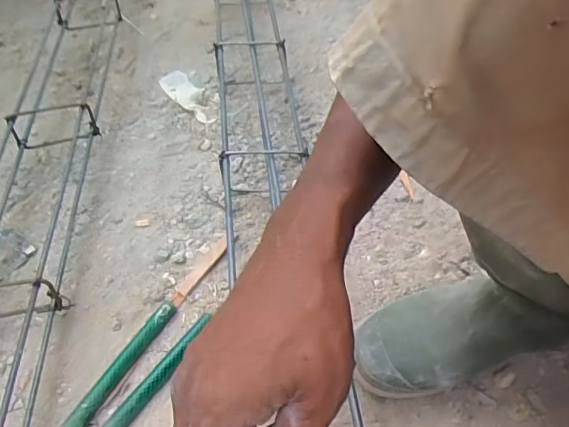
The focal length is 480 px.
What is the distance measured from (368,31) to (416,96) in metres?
0.036

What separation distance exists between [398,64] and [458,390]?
1.350ft

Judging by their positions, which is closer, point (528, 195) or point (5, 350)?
point (528, 195)

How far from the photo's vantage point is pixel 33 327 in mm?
555

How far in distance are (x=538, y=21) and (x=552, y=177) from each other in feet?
0.274

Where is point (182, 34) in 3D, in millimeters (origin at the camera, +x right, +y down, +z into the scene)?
(-208, -364, 977)

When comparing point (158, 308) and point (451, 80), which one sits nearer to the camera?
point (451, 80)

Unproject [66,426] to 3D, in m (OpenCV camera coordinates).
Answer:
(-0.213, 0.208, 0.468)

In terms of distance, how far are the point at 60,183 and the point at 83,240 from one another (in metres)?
0.118

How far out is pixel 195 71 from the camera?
2.994 feet

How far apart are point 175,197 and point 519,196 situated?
0.536m

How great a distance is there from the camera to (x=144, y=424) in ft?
1.591

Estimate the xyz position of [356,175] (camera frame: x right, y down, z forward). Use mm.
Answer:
(39, -20, 255)

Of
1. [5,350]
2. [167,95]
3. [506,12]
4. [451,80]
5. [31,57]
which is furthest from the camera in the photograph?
[31,57]

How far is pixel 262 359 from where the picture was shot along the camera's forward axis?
197 millimetres

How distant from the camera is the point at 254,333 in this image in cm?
20.3

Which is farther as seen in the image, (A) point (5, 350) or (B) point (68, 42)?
(B) point (68, 42)

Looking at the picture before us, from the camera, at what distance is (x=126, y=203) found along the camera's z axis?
0.688 m

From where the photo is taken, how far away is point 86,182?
2.336ft

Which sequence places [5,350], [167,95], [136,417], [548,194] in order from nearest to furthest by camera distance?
[548,194], [136,417], [5,350], [167,95]

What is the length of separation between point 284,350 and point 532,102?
0.461ft

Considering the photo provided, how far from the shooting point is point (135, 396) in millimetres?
489

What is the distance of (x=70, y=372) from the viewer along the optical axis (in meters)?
0.521
